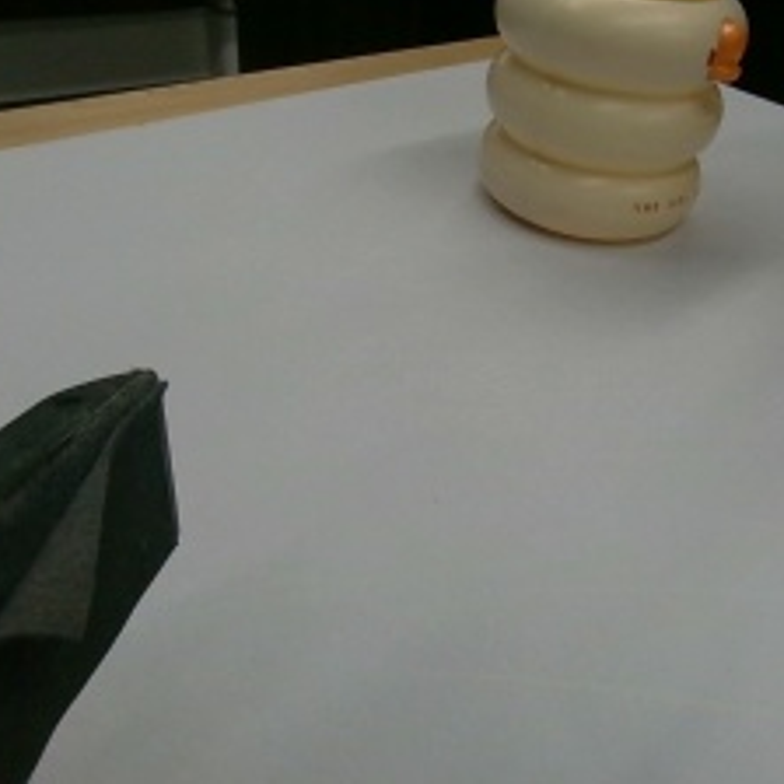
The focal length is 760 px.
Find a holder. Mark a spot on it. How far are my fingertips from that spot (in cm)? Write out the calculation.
Where the fingertips would meet: pixel (530, 415), depth ≈ 11.4 cm
Holder: pixel (607, 92), depth ≈ 29.3 cm
Ahead = object depth - fingertip depth = 29.3 - 11.4 = 17.9 cm
Right of the fingertips ≈ 4.5 cm
Down from the fingertips ≈ -11.2 cm
Straight-line distance = √(ahead² + right² + down²) = √(17.9² + 4.5² + (-11.2)²) = 21.6 cm
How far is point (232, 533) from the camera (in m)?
0.192
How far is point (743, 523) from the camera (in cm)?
21.6
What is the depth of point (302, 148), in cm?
38.4
